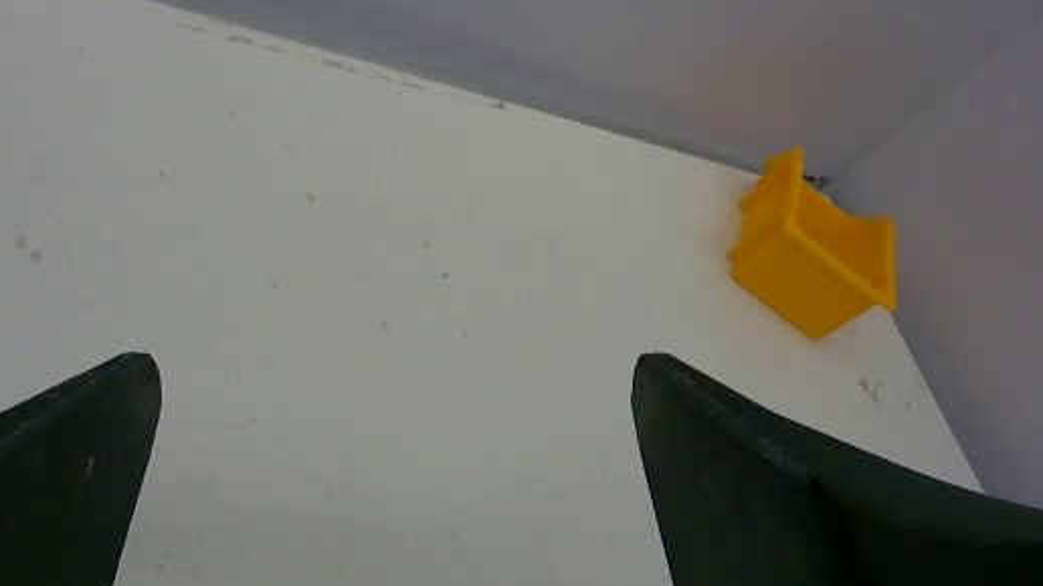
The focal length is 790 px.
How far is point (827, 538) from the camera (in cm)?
7.8
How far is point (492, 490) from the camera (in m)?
0.473
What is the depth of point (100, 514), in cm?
12.5
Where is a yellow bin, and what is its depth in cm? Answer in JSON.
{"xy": [819, 263], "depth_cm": 65.9}
